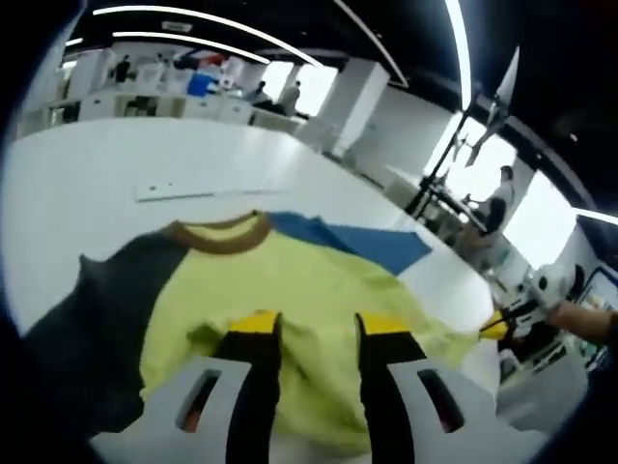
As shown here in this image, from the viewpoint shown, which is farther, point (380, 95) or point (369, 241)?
point (380, 95)

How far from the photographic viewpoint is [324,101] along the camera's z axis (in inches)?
152.81

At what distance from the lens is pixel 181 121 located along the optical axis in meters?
0.59

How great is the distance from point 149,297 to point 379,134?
487.1 centimetres

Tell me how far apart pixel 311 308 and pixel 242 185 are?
276 mm

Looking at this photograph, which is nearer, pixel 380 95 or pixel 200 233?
pixel 200 233

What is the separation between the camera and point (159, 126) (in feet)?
1.58

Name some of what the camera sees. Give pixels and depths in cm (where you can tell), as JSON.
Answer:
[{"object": "dark grey sleeve", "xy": [92, 319]}, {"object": "brown collar", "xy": [217, 236], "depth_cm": 22.5}, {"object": "thin pale strip", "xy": [183, 188], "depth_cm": 28.1}]

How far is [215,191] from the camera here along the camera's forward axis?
1.036 ft

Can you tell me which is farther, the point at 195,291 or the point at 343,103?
the point at 343,103

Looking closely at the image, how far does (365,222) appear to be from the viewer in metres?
0.46

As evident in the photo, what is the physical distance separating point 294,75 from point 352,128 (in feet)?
8.85

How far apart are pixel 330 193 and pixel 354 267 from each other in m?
0.27

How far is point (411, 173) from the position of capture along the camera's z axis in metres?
3.98

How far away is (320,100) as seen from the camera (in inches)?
170.92

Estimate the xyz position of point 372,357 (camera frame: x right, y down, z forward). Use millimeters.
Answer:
(23, 53, 70)

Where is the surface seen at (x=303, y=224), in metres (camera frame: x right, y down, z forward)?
(-0.021, -0.004, 0.329)

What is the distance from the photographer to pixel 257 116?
2.19 metres
